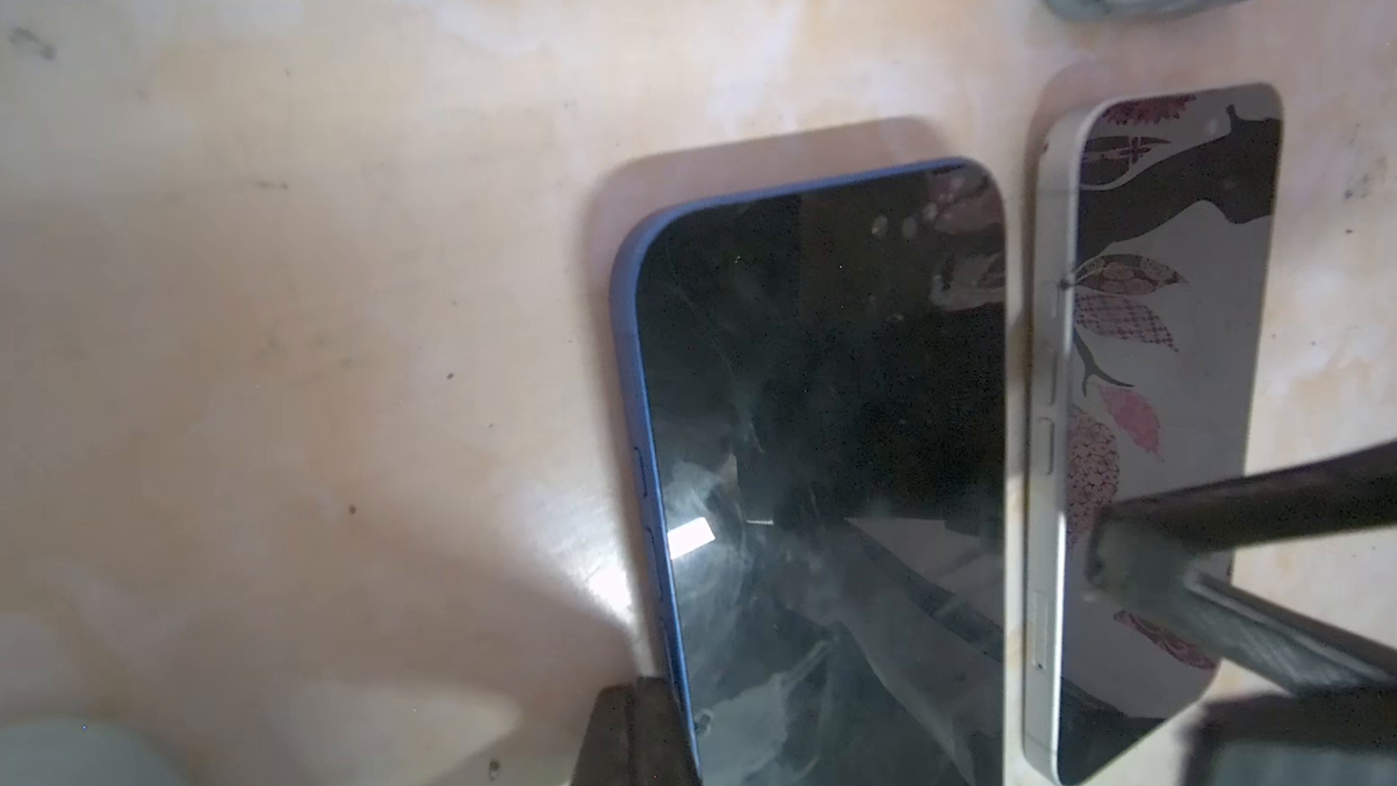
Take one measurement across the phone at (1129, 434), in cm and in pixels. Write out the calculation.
Physical span ≈ 14.9 cm
Edges: (1093, 774), (1166, 95)
Span in the image = √((1166 - 1093)² + (774 - 95)²) = 683 px
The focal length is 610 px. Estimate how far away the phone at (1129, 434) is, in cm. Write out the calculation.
Depth = focal length × physical span / span in the image = 610 × 14.9 / 683 = 13.3 cm
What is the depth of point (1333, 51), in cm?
16.2
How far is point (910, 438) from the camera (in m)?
0.108
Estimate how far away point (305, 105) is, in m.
0.070
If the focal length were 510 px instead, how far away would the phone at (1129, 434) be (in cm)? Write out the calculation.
Depth = focal length × physical span / span in the image = 510 × 14.9 / 683 = 11.1 cm
